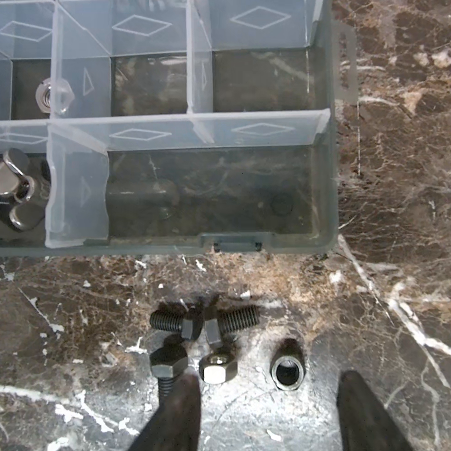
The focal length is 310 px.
### Horizontally, does moving the gripper right lead away from the silver nut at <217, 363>? Return a boolean.
true

### Is the smoky-grey plastic organiser box at <177, 184> currently left of the gripper? Return a boolean.
true

### Is the smoky-grey plastic organiser box at <177, 184> located up or down from the silver nut, as seen in the picture?
up

